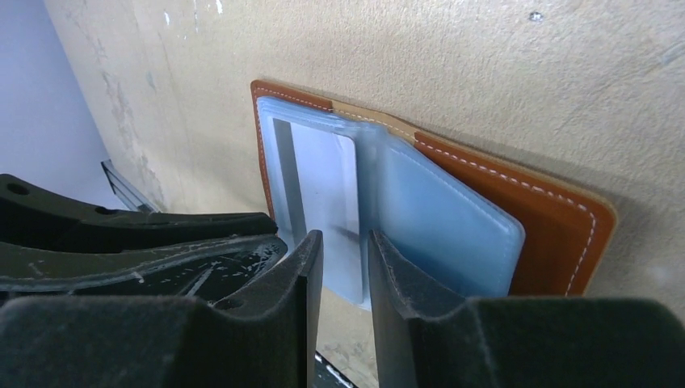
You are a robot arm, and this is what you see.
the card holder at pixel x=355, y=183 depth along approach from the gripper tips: 0.7 cm
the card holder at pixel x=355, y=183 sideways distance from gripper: 0.4 cm to the right
